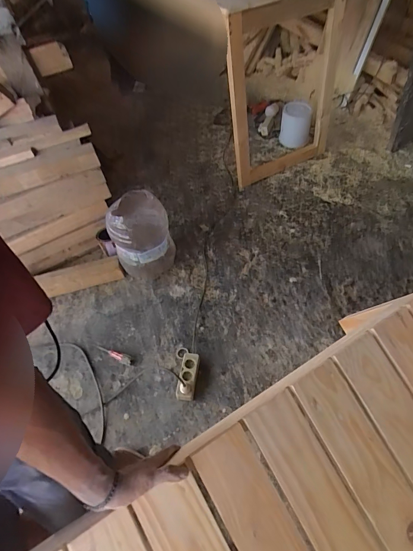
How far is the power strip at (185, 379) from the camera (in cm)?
117.5
